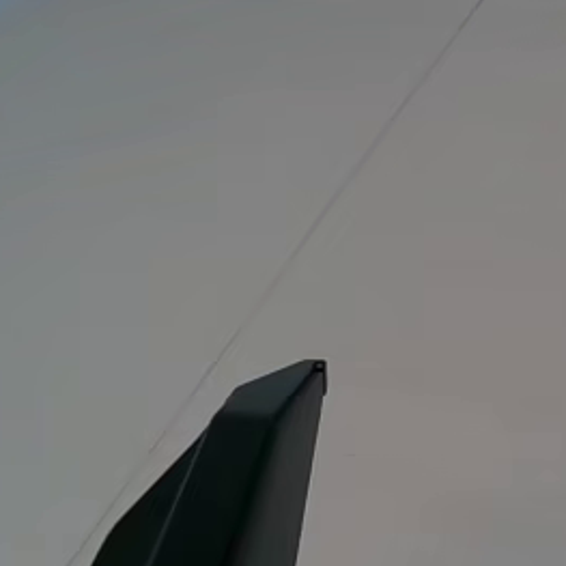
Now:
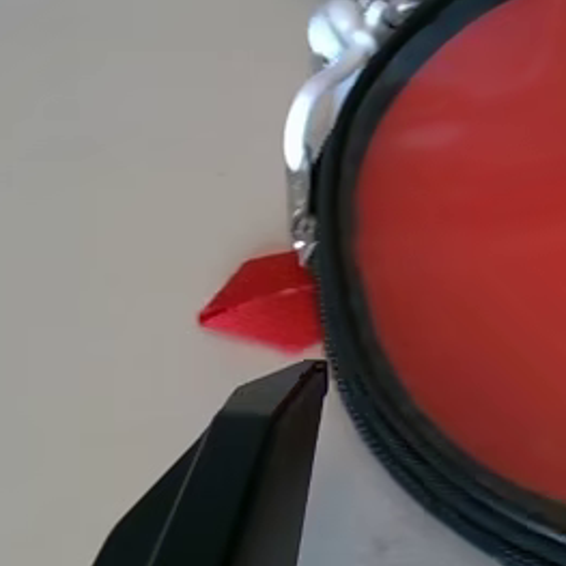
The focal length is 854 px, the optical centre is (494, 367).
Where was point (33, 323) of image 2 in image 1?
out of view
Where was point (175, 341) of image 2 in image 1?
out of view
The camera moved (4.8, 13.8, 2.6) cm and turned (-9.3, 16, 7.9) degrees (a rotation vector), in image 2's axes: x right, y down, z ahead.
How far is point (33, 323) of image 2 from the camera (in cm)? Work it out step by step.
In image 1: out of view, so can't triangulate
Estimated depth ≈ 19.7 cm
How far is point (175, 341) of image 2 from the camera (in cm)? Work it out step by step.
In image 1: out of view, so can't triangulate
Estimated depth ≈ 18.9 cm
